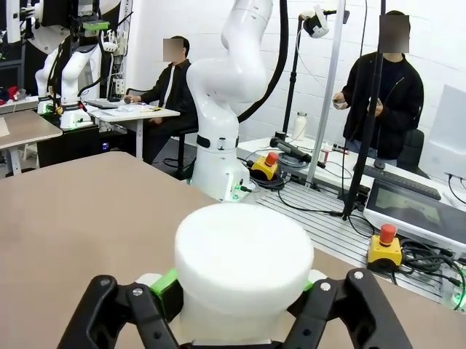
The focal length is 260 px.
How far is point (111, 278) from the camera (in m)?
0.10
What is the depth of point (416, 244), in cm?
59.2
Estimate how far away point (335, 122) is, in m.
2.30
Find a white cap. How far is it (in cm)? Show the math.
Pixel: (245, 256)
Opposite edges: (175, 259), (312, 259)
Size in pixels = 312 − 175 = 137 px
True size ≈ 5.2 cm
Depth = focal length × true size / size in pixels = 260 × 5.2 / 137 = 9.9 cm
